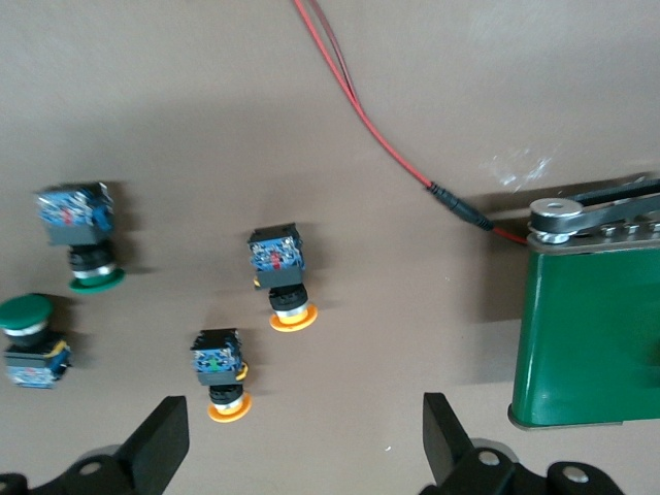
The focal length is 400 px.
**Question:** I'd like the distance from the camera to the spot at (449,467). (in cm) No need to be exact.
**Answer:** It's 12 cm away.

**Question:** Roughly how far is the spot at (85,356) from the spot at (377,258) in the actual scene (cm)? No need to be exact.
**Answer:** That's roughly 28 cm.

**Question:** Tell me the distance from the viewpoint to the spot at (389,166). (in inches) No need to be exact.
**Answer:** It's about 11 in away.

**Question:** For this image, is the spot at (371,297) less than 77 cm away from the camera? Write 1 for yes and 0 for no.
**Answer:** 1

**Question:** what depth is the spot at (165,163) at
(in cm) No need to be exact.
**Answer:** The camera is 29 cm from the spot at (165,163).

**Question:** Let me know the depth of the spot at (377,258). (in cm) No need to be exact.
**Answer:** 32 cm or so.

